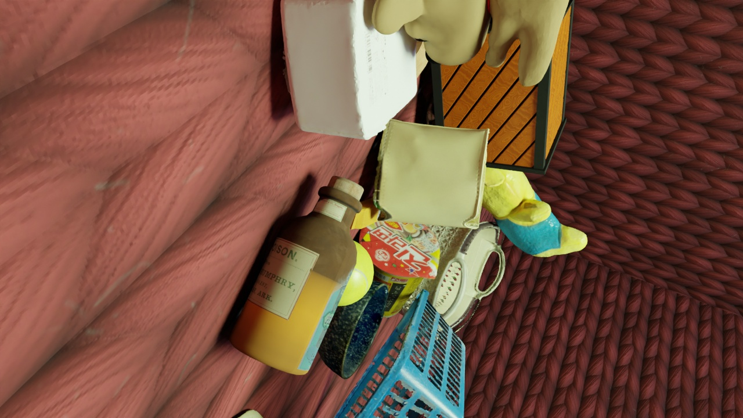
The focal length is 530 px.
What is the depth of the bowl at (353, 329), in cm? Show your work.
Endpoints: (376, 280), (335, 373)
Physical size ≈ 11.5 cm
Apparent size = √((376 - 335)² + (373 - 280)²) = 102 px
Distance from the camera = focal length · physical size / apparent size = 530 · 11.5 / 102 = 59.8 cm
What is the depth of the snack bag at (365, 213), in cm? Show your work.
Endpoints: (371, 199), (357, 229)
Physical size ≈ 3.9 cm
Apparent size = √((371 - 357)² + (229 - 199)²) = 33 px
Distance from the camera = focal length · physical size / apparent size = 530 · 3.9 / 33 = 62.6 cm
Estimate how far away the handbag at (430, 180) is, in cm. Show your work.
Endpoints: (377, 168), (484, 179)
Physical size ≈ 11.8 cm
Apparent size = √((484 - 377)² + (179 - 168)²) = 108 px
Distance from the camera = focal length · physical size / apparent size = 530 · 11.8 / 108 = 57.9 cm
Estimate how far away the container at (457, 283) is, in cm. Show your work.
Endpoints: (457, 228), (457, 331)
Physical size ≈ 16.0 cm
Apparent size = 331 - 228 = 103 px
Distance from the camera = focal length · physical size / apparent size = 530 · 16.0 / 103 = 82.3 cm
